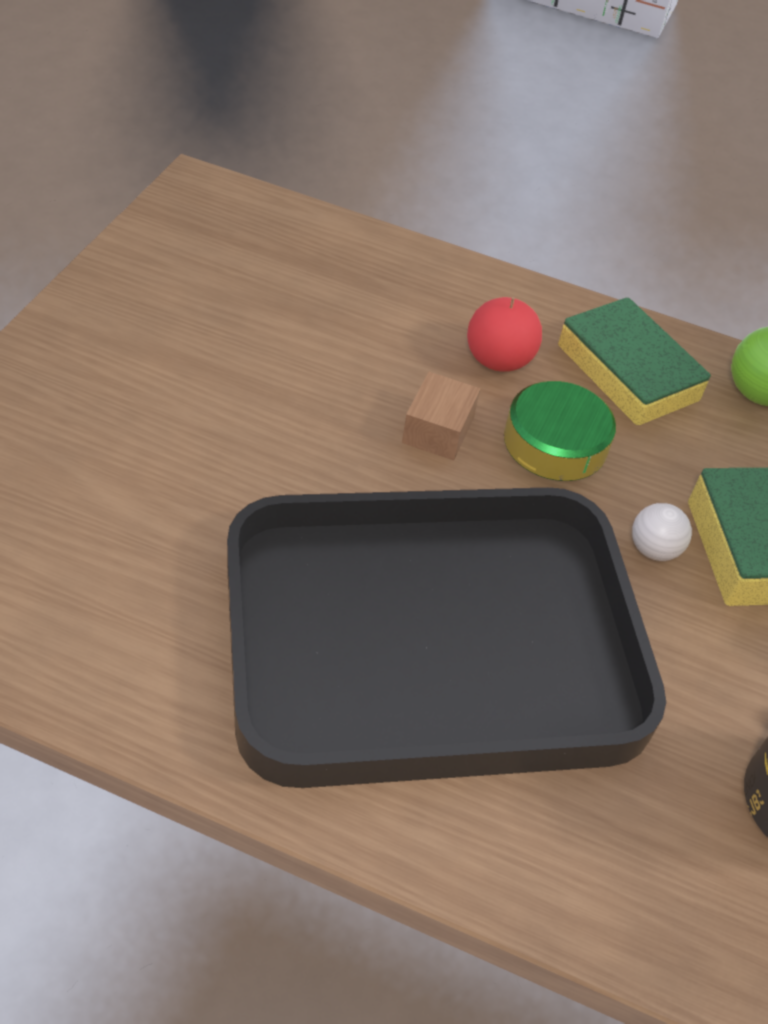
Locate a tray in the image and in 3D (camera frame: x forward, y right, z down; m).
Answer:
(434, 637), at (0.782, 0.035, 0.087)

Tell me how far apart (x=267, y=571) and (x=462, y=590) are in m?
0.140

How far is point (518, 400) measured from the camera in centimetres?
89.7

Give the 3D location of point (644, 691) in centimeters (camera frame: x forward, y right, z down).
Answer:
(75.5, 17.4, 12.0)

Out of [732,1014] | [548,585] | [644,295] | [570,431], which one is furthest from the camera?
[644,295]

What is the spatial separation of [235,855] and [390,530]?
73.2cm

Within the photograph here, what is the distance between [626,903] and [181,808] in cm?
27.3

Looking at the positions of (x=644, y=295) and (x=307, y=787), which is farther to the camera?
(x=644, y=295)

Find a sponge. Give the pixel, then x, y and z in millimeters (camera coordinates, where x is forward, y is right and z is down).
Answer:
(633, 360), at (949, 209, -127)

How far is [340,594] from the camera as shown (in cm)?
79.7

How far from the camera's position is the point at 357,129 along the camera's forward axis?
2509 millimetres

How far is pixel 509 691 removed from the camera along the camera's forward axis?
0.760m

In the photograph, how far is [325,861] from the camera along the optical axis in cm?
67.4

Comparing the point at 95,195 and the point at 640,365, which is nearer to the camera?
the point at 640,365

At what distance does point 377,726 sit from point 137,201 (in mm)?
595

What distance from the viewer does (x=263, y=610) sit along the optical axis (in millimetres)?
782

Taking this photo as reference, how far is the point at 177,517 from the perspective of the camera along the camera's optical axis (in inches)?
32.71

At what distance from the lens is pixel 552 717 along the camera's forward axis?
75.0cm

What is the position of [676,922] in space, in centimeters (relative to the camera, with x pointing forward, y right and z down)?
(67.1, 17.3, 24.3)
